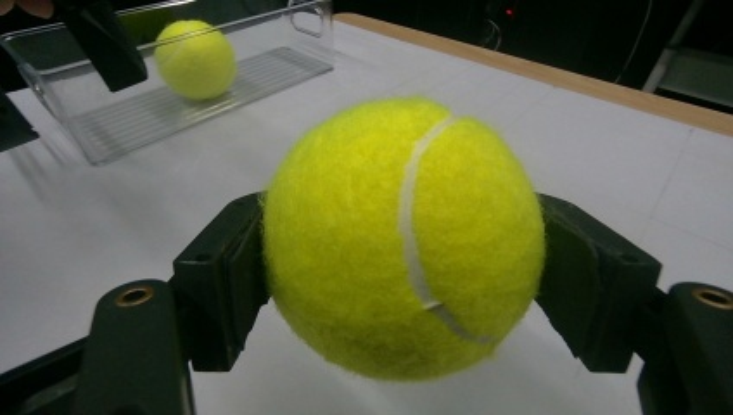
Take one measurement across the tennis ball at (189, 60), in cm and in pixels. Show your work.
Actual size ≈ 6.0 cm
Edge pixels: (156, 60), (234, 60)
Apparent size = 234 - 156 = 78 px
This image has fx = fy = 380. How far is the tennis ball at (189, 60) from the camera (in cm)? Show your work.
Distance from the camera = focal length * actual size / apparent size = 380 * 6.0 / 78 = 29.2 cm
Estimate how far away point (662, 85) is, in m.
1.31
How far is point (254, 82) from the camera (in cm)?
34.0
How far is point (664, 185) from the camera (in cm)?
26.3
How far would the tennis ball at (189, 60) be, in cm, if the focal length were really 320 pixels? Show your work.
Distance from the camera = focal length * actual size / apparent size = 320 * 6.0 / 78 = 24.6 cm
